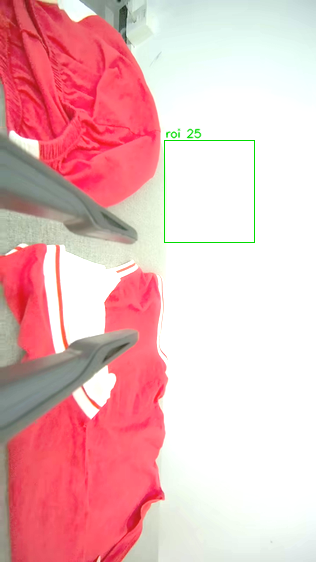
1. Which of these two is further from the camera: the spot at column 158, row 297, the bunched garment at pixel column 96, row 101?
The farther one is the spot at column 158, row 297.
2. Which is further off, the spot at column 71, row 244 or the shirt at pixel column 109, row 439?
The shirt at pixel column 109, row 439, by depth.
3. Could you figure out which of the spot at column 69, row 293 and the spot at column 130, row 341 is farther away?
The spot at column 69, row 293 is deeper.
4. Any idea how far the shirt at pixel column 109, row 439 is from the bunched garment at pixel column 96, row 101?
Close to 37.1 cm.
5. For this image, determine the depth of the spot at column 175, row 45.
About 65.5 cm.
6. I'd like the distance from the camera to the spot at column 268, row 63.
It's 52.2 cm away.
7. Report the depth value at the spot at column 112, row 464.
25.0 cm or so.
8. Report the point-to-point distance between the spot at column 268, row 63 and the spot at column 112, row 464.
Estimated: 87.1 cm.
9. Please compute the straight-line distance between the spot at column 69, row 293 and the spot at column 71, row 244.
roughly 5.0 cm
